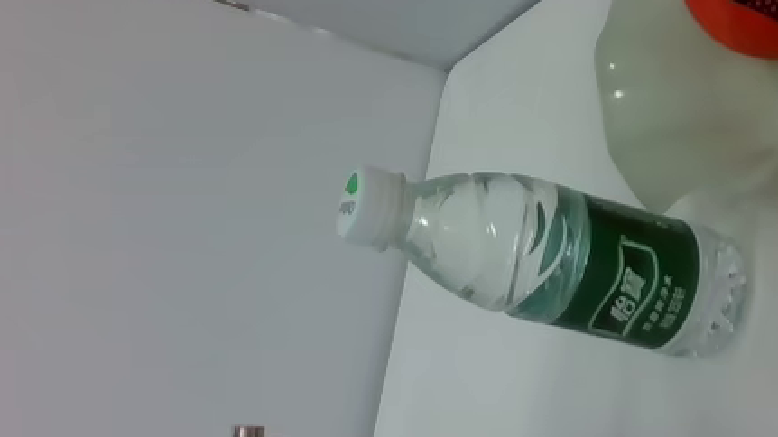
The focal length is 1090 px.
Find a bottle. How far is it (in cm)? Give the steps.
Pixel: (533, 250)
Endpoints: (344, 196), (740, 309)
Span in the image = √((740 − 344)² + (309 − 196)²) = 412 px
True span ≈ 17.7 cm
Distance from the camera = focal length × true span / span in the image = 1090 × 17.7 / 412 = 46.8 cm
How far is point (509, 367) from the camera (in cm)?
69.6
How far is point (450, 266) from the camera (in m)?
0.445
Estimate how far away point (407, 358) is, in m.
0.892
